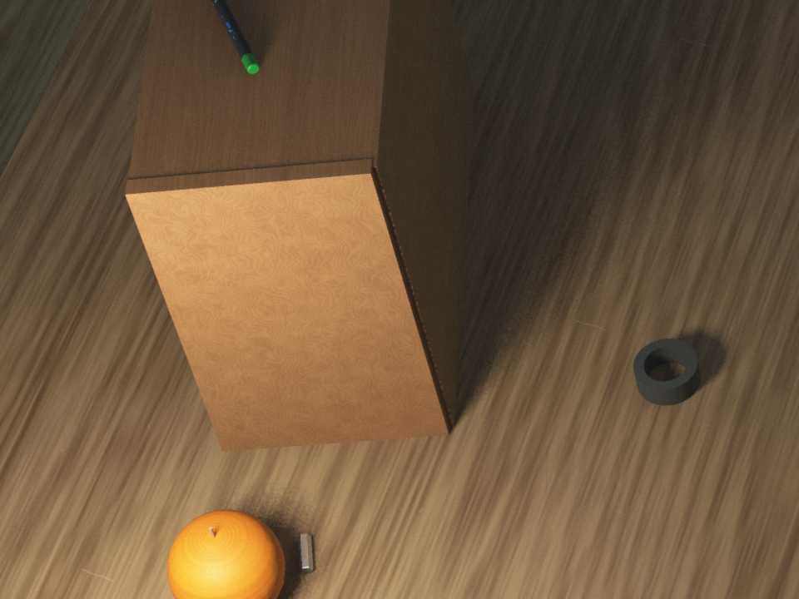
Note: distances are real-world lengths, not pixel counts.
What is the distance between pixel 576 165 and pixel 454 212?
12.1 centimetres

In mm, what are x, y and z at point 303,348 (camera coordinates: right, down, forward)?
(-69, 35, 2621)

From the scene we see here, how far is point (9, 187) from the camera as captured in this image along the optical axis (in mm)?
2937

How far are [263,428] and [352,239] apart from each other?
0.758 feet

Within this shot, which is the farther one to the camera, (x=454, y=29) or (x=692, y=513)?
(x=454, y=29)

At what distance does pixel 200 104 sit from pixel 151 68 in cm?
5.6

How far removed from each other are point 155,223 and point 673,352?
0.412 meters

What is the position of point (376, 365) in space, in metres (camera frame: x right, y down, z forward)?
(-0.016, 0.048, 2.631)

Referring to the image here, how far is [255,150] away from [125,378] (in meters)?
0.342

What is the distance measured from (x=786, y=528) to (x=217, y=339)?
0.425 meters

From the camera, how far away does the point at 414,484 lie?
2.667 m

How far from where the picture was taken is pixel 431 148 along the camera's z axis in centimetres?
269.2

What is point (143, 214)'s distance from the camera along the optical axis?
2.516m

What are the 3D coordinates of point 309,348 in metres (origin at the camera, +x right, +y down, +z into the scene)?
(-0.065, 0.035, 2.620)

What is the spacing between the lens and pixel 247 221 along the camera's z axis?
2.516 meters

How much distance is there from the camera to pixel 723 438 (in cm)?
264.0

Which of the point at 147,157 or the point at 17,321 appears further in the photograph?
the point at 17,321

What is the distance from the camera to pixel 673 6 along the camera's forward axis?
2923 millimetres

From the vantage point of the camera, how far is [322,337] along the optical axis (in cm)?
261.0

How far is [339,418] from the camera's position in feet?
8.801
